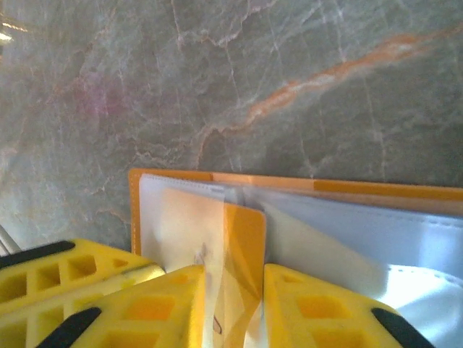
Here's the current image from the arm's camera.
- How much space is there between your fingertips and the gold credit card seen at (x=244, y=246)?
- 0.011 m.
